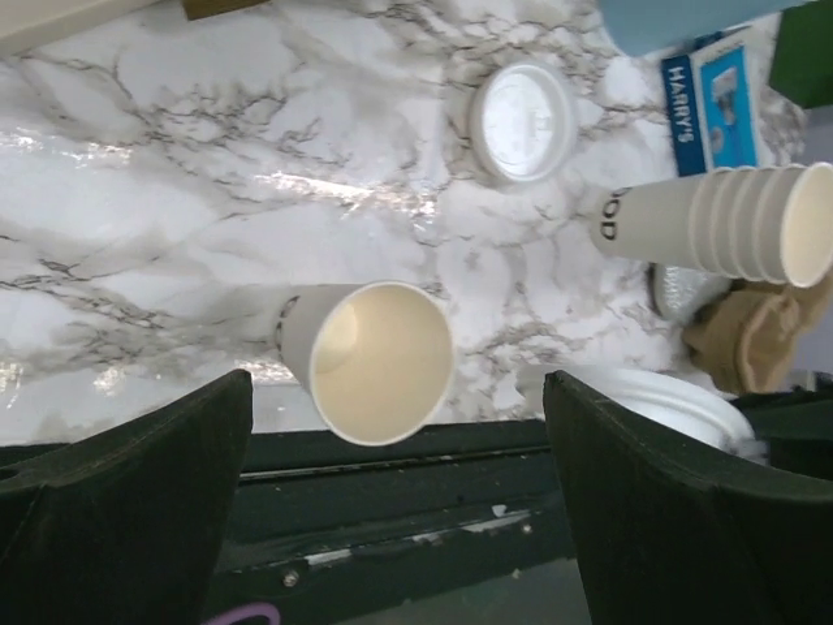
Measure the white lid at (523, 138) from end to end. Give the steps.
Physical size ≈ 8.9 cm
Edges: (523, 61), (523, 181)
Apparent size = 181 - 61 = 120 px
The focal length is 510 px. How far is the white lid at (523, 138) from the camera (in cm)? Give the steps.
Distance = focal length · physical size / apparent size = 510 · 8.9 / 120 = 37.8 cm
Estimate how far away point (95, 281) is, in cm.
28.9
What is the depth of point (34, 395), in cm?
28.1
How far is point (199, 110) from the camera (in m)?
0.303
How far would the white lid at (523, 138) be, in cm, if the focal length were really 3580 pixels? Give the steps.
Distance = focal length · physical size / apparent size = 3580 · 8.9 / 120 = 265.5 cm
